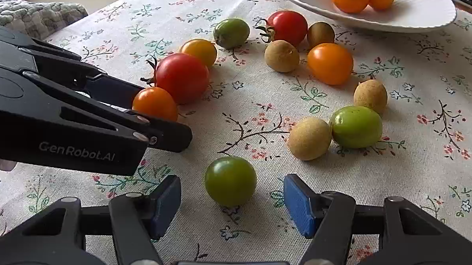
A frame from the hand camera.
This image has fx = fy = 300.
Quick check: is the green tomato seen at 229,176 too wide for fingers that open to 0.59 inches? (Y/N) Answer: Y
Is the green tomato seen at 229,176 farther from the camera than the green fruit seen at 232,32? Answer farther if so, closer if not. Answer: closer
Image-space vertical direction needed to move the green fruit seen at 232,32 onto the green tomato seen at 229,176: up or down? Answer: down
